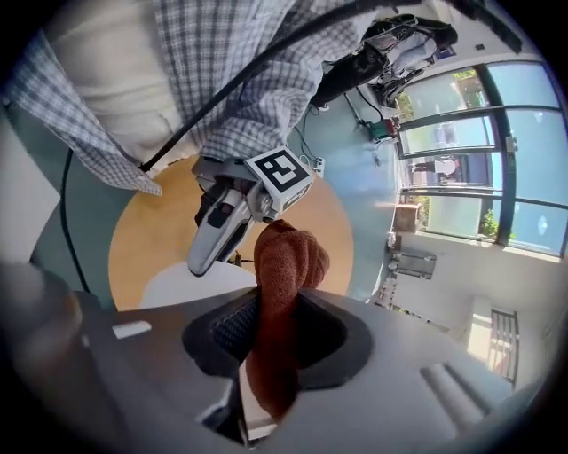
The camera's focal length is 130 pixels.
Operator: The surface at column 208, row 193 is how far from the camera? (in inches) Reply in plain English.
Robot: Roughly 6.1 in.
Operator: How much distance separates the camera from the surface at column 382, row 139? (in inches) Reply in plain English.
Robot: 67.4 in, roughly.
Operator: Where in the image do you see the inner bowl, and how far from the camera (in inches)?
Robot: I can't find the inner bowl in this picture.
